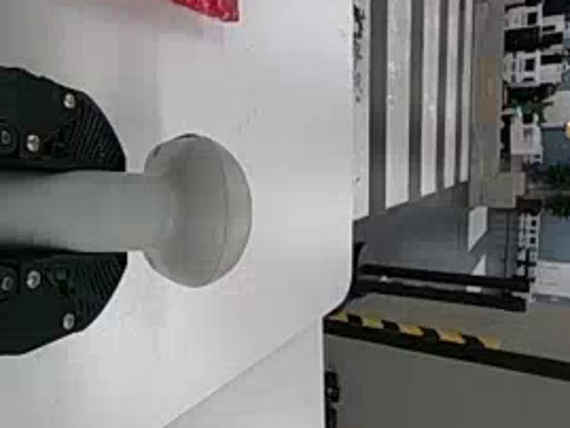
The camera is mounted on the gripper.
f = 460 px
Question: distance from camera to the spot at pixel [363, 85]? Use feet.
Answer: 8.8 feet.

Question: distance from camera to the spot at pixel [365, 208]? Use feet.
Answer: 9.2 feet.

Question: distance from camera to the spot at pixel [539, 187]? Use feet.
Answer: 45.2 feet.

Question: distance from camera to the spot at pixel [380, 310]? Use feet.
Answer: 8.0 feet.

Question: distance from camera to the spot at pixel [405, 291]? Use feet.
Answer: 7.3 feet.

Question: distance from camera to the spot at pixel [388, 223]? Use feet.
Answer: 10.6 feet.

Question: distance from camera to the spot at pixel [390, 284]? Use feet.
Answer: 7.4 feet.

